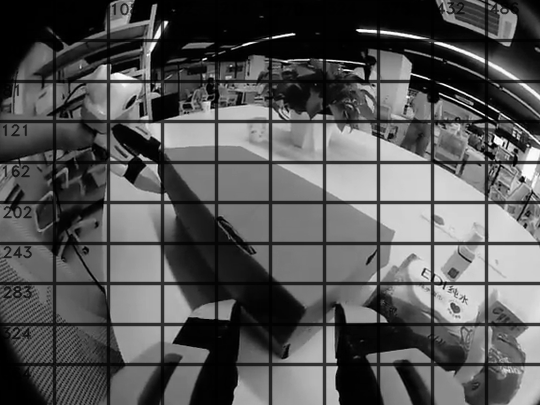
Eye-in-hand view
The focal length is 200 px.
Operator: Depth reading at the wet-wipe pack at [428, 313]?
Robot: The depth is 120 mm.
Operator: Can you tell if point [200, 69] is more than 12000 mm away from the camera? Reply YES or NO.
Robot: NO
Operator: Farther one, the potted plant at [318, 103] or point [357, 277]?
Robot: The potted plant at [318, 103] is further away.
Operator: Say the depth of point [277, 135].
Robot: The depth is 768 mm.
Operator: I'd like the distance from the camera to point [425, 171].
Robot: 597 mm from the camera.
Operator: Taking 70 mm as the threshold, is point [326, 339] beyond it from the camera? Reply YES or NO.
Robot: YES
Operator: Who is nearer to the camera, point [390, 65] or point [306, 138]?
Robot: Point [306, 138] is nearer the lens.
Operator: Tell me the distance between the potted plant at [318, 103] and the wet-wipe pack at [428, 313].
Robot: Just about 498 mm.
